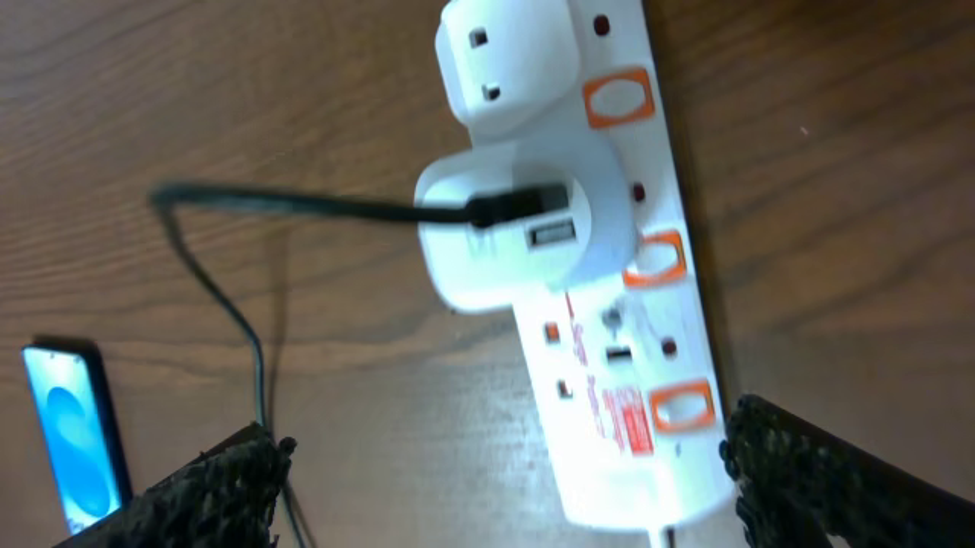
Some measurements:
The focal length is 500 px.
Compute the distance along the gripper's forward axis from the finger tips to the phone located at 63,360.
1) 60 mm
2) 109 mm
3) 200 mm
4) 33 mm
3)

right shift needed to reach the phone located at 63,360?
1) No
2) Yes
1)

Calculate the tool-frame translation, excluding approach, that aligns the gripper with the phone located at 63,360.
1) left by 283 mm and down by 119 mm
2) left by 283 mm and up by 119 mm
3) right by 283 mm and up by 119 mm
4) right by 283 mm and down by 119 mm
1)

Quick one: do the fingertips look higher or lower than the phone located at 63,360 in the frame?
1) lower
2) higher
1)

